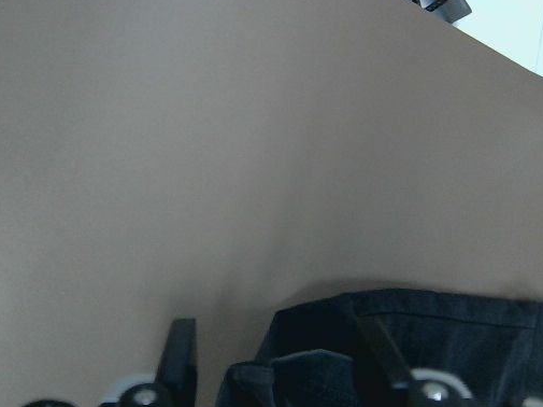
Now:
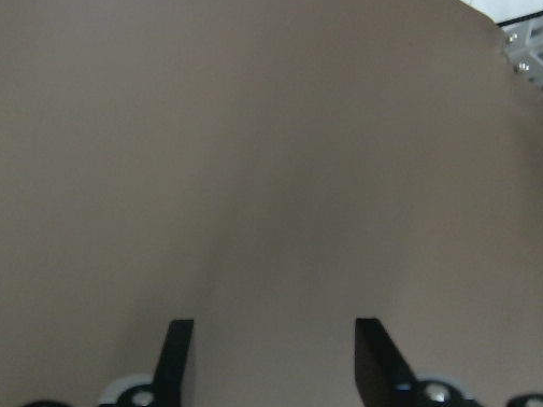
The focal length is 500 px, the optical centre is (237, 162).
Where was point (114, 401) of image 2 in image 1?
on the gripper
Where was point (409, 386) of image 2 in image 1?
on the gripper
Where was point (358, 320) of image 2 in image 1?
on the gripper
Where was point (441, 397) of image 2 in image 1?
on the gripper
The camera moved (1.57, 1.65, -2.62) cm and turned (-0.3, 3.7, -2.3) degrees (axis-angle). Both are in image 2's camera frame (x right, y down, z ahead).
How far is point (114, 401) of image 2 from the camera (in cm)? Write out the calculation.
Match in image 1: it moves with the camera, so can't triangulate
Depth by eye ≈ 10.4 cm
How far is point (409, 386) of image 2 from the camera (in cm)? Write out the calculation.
Match in image 1: it moves with the camera, so can't triangulate
Depth by eye ≈ 11.1 cm
